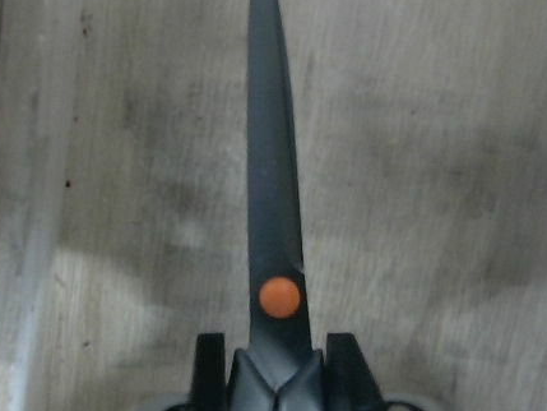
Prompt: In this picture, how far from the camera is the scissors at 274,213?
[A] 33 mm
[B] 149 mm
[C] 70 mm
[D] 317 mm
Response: [B] 149 mm

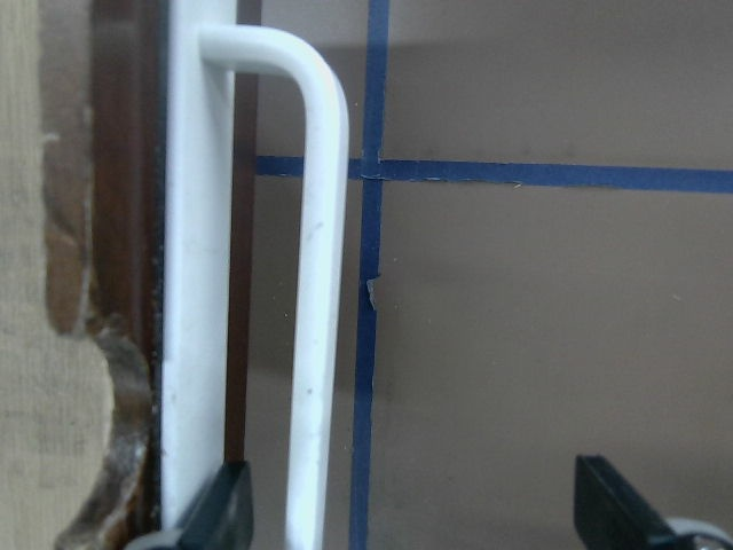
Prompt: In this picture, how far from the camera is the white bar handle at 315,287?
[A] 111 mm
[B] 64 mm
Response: [A] 111 mm

